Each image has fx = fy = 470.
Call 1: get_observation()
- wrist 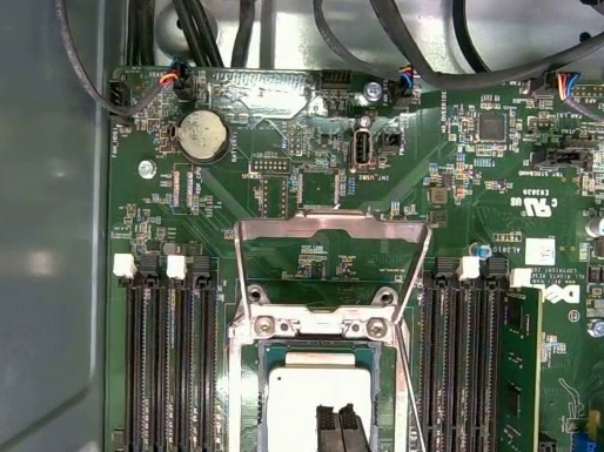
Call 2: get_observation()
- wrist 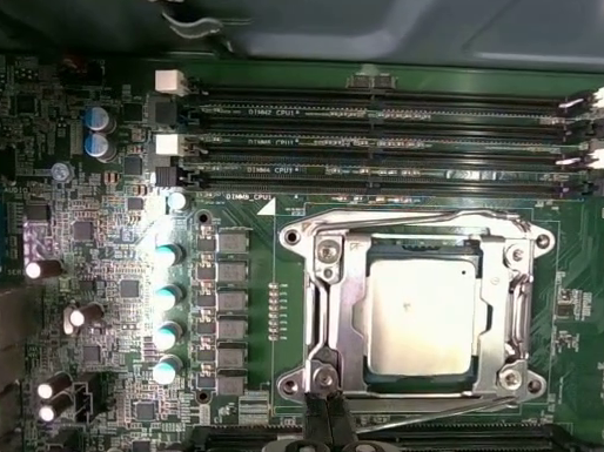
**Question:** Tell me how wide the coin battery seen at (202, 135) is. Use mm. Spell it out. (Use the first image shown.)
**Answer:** Twenty-four millimetres

